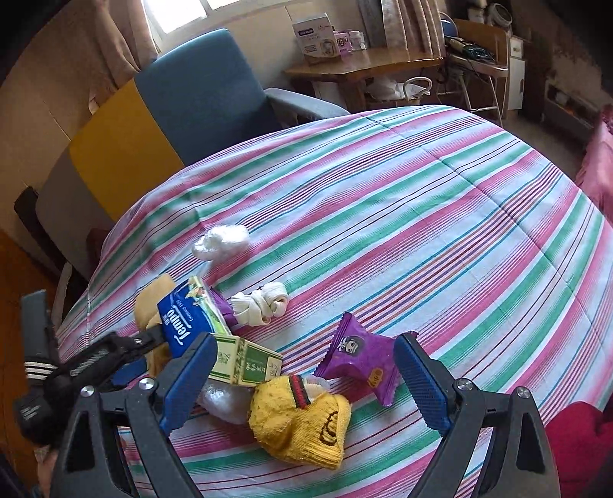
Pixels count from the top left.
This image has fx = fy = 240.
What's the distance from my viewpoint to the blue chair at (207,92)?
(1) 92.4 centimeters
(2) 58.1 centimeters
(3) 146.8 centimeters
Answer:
2
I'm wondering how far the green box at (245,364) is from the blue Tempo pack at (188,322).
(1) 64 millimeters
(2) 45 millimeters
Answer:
1
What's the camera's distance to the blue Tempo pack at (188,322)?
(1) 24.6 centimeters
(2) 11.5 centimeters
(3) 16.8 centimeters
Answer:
3
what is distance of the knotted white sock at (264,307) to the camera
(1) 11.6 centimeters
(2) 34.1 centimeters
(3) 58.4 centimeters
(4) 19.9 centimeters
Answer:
4
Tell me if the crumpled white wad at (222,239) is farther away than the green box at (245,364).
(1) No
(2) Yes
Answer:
2
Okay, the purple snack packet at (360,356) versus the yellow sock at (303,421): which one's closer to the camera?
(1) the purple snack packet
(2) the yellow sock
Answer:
2
